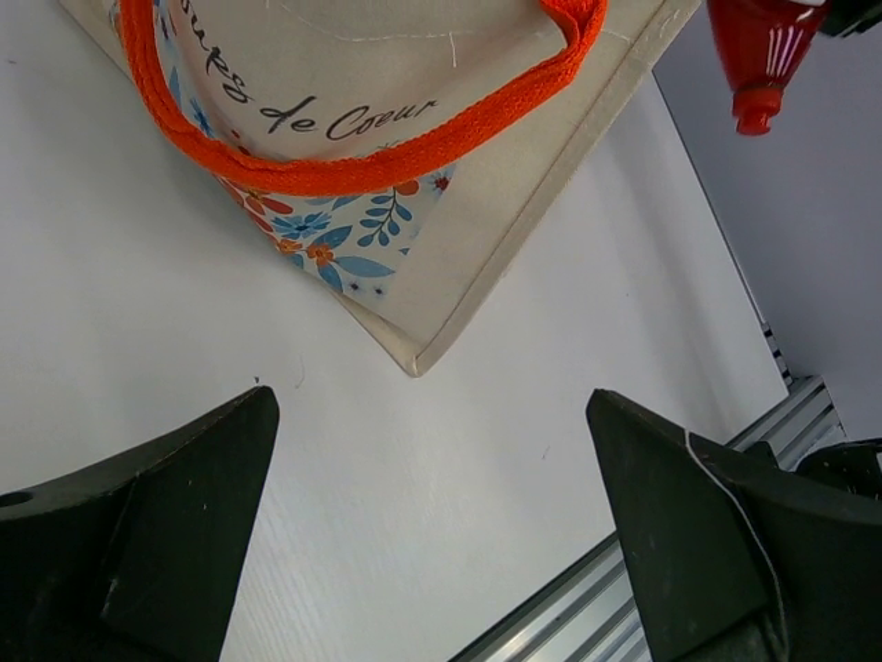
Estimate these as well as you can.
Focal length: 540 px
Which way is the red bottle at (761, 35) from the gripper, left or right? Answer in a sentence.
The lateral correction needed for the red bottle at (761, 35) is to the right.

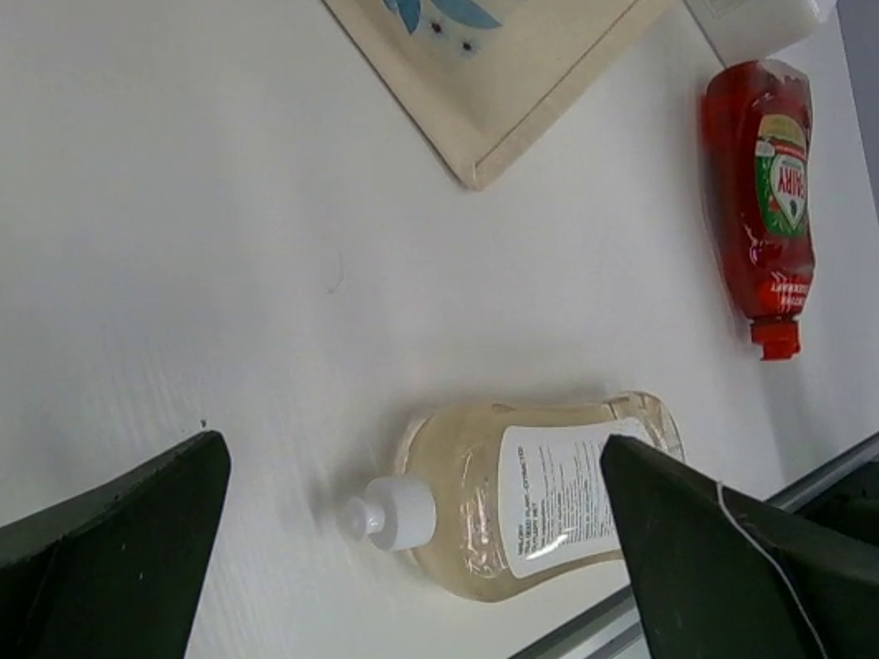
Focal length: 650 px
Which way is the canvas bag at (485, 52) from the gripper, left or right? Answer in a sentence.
The lateral correction needed for the canvas bag at (485, 52) is to the right.

